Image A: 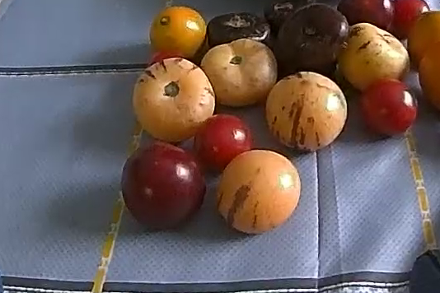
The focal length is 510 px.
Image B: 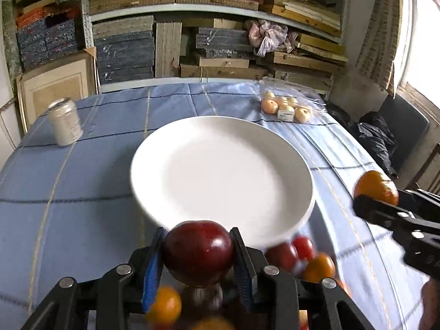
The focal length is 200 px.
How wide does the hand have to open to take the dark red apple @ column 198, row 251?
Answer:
About 1.4 inches, judging by the image.
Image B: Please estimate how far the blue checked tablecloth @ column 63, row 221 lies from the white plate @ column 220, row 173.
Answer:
~9.7 inches
